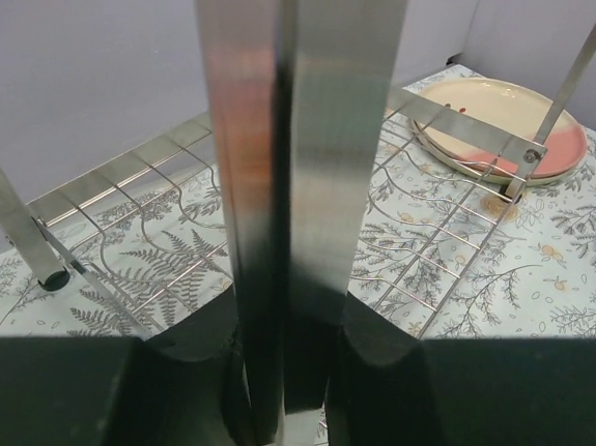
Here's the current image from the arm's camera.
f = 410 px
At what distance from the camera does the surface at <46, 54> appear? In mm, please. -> approx. 325 mm
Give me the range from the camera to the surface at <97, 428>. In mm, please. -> approx. 29 mm
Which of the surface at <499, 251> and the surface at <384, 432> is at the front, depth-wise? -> the surface at <384, 432>
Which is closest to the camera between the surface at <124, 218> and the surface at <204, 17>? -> the surface at <204, 17>
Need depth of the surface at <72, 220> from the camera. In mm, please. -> approx. 392 mm
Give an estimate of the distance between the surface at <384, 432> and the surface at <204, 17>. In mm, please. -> approx. 48 mm
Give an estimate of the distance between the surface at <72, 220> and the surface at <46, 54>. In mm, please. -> approx. 152 mm
